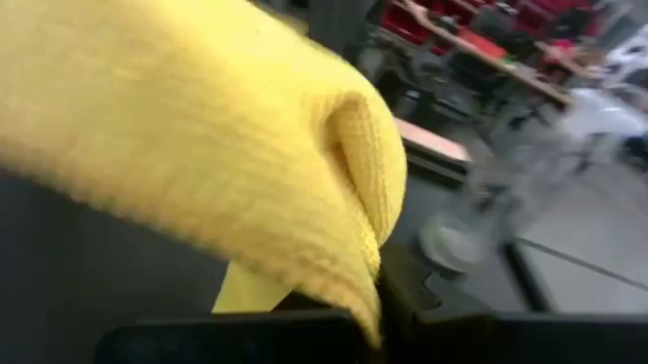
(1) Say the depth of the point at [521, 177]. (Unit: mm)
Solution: 368 millimetres
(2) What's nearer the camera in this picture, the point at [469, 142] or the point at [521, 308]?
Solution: the point at [521, 308]
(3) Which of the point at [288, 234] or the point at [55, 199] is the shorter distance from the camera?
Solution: the point at [288, 234]
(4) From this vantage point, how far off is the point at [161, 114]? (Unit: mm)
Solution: 67 millimetres
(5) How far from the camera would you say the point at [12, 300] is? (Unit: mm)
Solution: 221 millimetres
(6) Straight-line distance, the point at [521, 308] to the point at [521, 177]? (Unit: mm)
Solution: 199 millimetres
